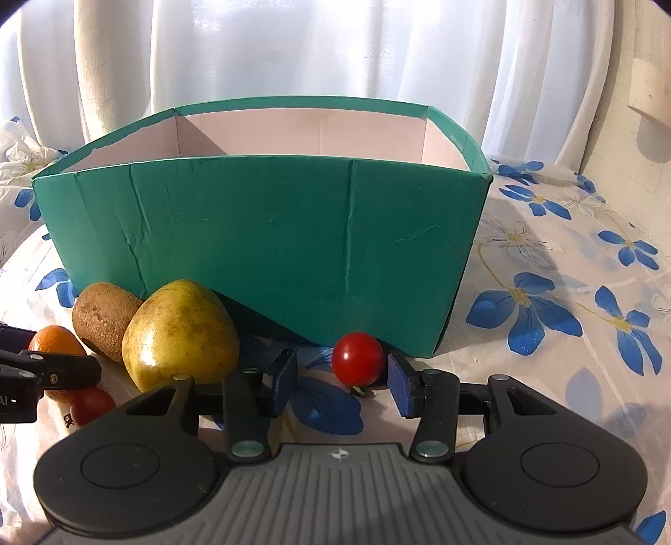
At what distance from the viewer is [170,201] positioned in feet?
0.403

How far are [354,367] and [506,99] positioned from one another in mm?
452

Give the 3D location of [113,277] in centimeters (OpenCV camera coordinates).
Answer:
(-14.8, -0.4, 16.6)

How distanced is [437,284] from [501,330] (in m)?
0.083

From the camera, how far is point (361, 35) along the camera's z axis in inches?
12.25

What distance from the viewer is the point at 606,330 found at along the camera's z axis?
183 mm

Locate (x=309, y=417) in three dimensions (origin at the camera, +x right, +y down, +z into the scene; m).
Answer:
(-0.015, 0.065, 0.141)

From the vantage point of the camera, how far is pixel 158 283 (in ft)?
0.529

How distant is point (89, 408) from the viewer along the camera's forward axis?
10.6 centimetres

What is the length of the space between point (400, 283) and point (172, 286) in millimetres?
106

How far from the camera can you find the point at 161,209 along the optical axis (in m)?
0.127

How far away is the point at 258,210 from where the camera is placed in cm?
12.2

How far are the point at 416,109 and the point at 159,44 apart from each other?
0.339m

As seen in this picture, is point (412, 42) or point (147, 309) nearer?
point (147, 309)

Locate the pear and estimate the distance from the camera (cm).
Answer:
(180, 333), 11.5 cm

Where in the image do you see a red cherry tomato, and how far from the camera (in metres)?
[359,358], 0.145 metres

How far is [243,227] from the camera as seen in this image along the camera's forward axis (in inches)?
5.05

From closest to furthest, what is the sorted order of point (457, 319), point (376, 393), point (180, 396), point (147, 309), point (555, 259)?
point (180, 396), point (147, 309), point (376, 393), point (457, 319), point (555, 259)

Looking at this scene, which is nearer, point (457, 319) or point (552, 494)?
point (552, 494)

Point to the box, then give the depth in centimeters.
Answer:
(260, 247), 13.4 centimeters
